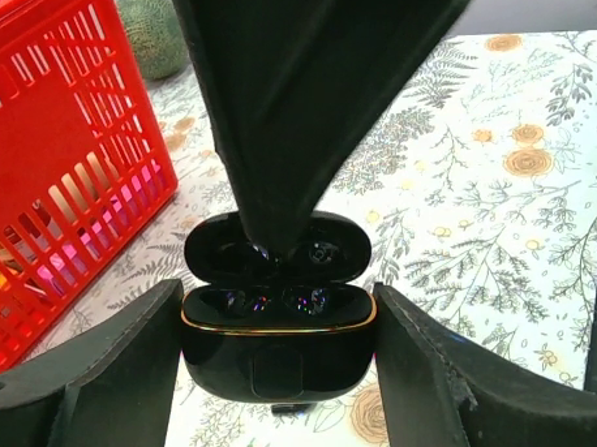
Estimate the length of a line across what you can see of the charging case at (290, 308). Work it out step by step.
Actual size ≈ 5.0 cm
Edge pixels: (183, 308), (376, 308)
Size in pixels = 376 - 183 = 193 px
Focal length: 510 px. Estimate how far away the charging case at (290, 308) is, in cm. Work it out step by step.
Depth = focal length * actual size / size in pixels = 510 * 5.0 / 193 = 13.2 cm
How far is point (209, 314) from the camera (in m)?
0.132
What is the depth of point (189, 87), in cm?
73.1
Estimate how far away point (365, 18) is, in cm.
10.7
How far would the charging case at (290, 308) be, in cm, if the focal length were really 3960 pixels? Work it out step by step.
Depth = focal length * actual size / size in pixels = 3960 * 5.0 / 193 = 102.6 cm
